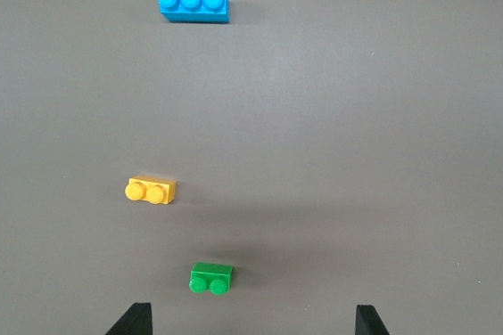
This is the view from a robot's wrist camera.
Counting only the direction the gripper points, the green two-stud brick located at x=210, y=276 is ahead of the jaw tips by 37 cm.
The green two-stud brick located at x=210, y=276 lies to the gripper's left.
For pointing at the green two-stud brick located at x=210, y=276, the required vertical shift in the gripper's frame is down.
